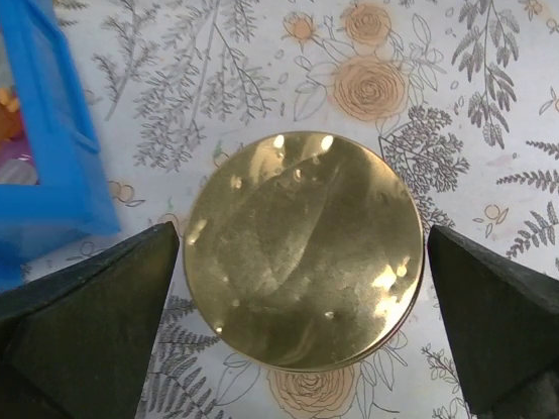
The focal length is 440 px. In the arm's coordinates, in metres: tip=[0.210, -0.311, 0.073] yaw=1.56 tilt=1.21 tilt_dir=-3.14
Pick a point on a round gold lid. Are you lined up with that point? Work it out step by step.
Round gold lid: at (304, 241)
Spot straight below the gripper: (298, 235)
Offset right in the image ≈ 0.002 m
Offset up in the image ≈ -0.002 m
Image right, in the arm's axes = (cos(yaw), sin(yaw)) = (cos(1.56), sin(1.56)) = (0.011, 1.000)
Image up, in the arm's axes = (-sin(yaw), cos(yaw)) = (-1.000, 0.011)
Move = offset right · image right + offset up · image up = 0.002 · (0.011, 1.000) + (-0.002) · (-1.000, 0.011) = (0.002, 0.002) m
New position = tip + move = (0.210, -0.311) + (0.002, 0.002) = (0.212, -0.309) m
Distance to move = √(0.002² + 0.002²) = 0.003 m
Lined up (within 0.02 m)? 0.003 < 0.02, so yes
